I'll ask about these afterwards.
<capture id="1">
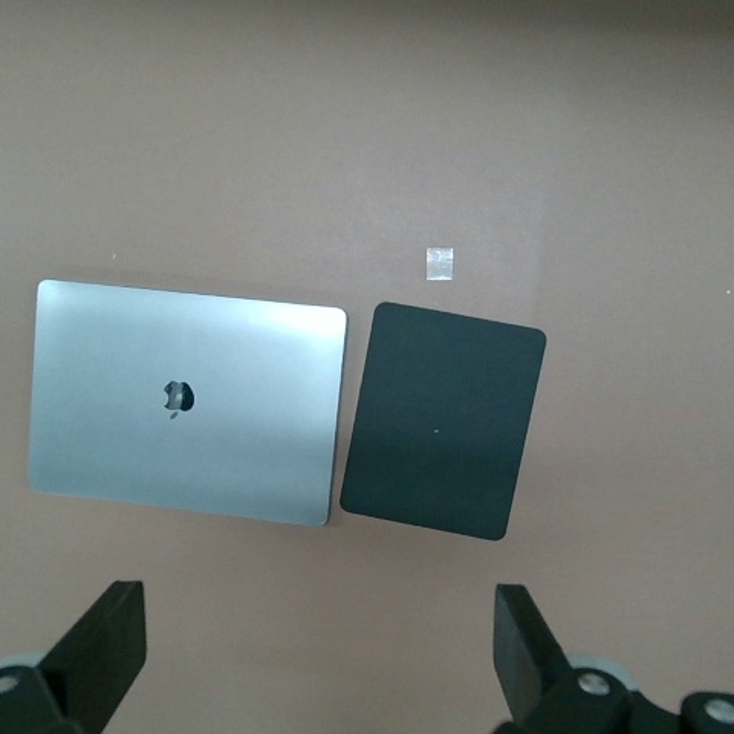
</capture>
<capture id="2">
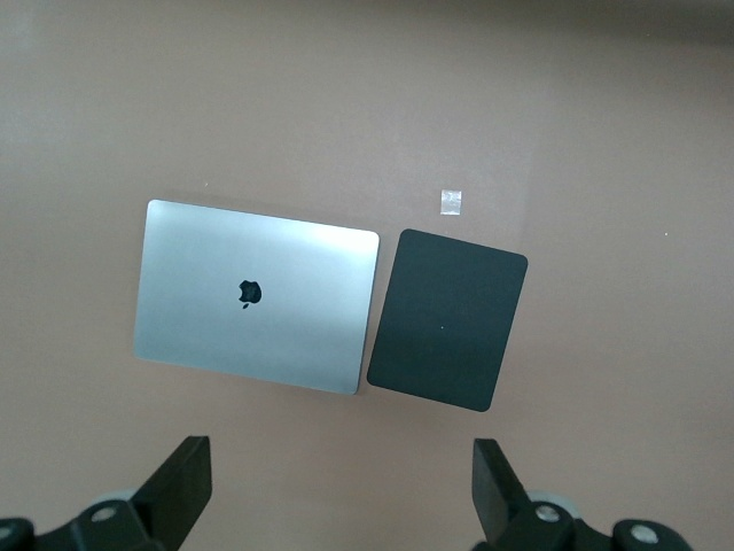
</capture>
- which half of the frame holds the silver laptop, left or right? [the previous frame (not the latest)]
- left
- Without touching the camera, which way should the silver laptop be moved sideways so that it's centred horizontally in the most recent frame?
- right
